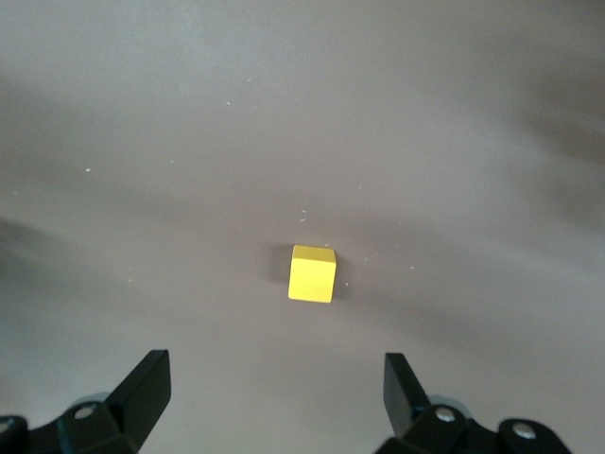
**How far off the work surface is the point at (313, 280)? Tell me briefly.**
It's 5.1 centimetres up.

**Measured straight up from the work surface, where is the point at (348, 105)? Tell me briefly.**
Its height is 0.0 centimetres.

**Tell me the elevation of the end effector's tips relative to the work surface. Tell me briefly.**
I'd estimate 28.6 centimetres.

